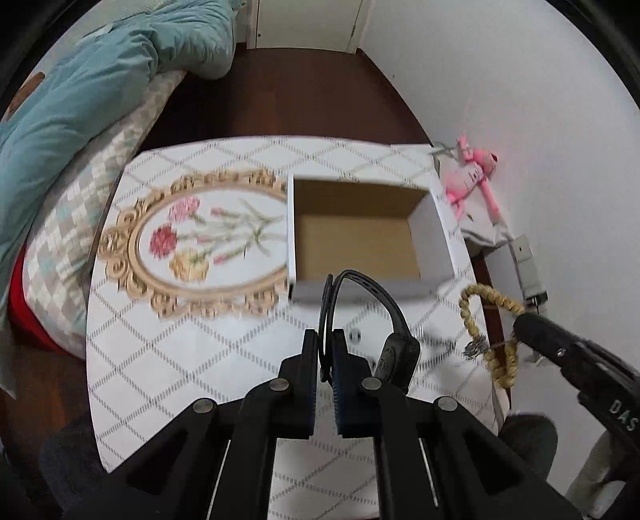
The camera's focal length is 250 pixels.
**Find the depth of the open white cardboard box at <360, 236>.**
about 31.6 cm

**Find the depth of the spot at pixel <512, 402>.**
about 62.1 cm

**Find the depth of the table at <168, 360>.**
about 22.4 cm

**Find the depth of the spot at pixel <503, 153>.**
about 61.1 cm

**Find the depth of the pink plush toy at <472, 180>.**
about 68.7 cm

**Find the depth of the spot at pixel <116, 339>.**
about 21.5 cm

